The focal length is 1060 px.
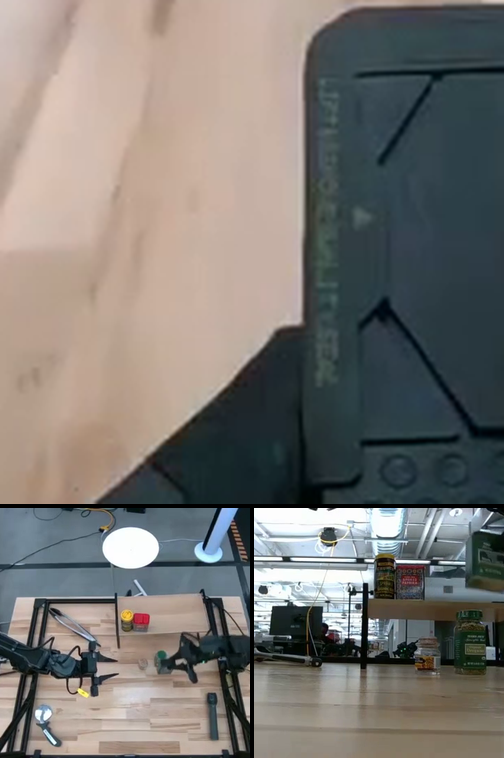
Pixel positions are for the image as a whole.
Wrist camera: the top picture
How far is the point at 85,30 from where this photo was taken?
18.35 inches

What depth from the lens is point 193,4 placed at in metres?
0.46

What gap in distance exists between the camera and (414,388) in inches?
3.52

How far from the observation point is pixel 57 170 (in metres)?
0.41

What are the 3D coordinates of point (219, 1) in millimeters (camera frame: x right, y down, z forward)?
(-13, -108, 459)

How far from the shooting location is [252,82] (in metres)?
0.42

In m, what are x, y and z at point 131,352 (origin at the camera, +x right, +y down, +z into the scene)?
(-0.037, 0.032, 0.352)

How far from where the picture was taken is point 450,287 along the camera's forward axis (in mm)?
93

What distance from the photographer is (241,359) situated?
0.34 meters

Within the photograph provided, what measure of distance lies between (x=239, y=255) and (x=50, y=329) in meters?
0.07

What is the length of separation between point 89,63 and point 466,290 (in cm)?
37.8

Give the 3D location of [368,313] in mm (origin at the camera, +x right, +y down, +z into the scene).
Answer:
(10, 5, 93)

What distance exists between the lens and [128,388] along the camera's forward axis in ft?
1.13

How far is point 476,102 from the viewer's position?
0.10 meters
